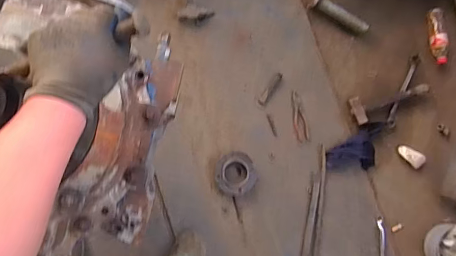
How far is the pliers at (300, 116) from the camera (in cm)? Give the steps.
Opposite edges: (292, 91), (305, 142)
Actual size parallel to the image plane ≈ 19.8 cm
Size in the image = √((305 - 292)² + (142 - 91)²) = 53 px
Focal length ≈ 380 px
Distance = focal length × actual size / size in the image = 380 × 19.8 / 53 = 142.0 cm
